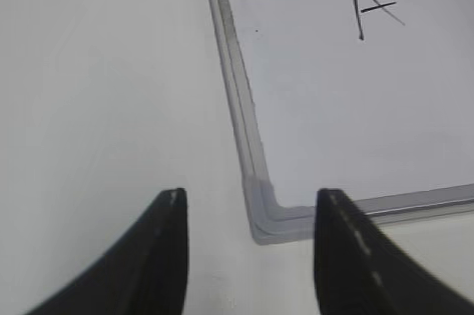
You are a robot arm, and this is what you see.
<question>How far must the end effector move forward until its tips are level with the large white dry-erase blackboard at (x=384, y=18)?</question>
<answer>380 millimeters.</answer>
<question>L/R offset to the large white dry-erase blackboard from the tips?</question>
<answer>142 millimeters to the right.</answer>
